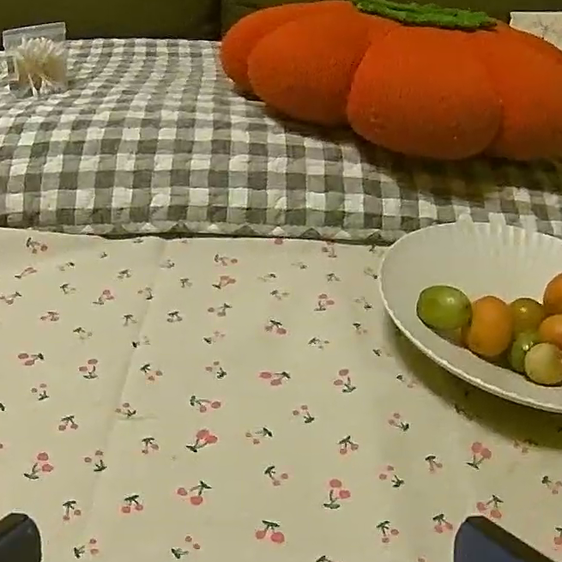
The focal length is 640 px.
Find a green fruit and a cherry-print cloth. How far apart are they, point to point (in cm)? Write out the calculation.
Green fruit: pixel (443, 307), depth ≈ 37.3 cm
Cherry-print cloth: pixel (247, 477), depth ≈ 32.4 cm
Difference across the image ≈ 15.0 cm
Depth difference = 37.3 - 32.4 = 4.9 cm
Total distance = √(difference across the image² + depth difference²) = √(15.0² + 4.9²) = 15.8 cm
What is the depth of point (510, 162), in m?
0.54
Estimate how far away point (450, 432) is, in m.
0.34
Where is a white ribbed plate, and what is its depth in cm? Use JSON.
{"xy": [504, 260], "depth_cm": 45.3}
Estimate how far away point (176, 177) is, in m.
0.49
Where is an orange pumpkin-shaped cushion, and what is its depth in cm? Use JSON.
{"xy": [433, 82], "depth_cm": 45.5}
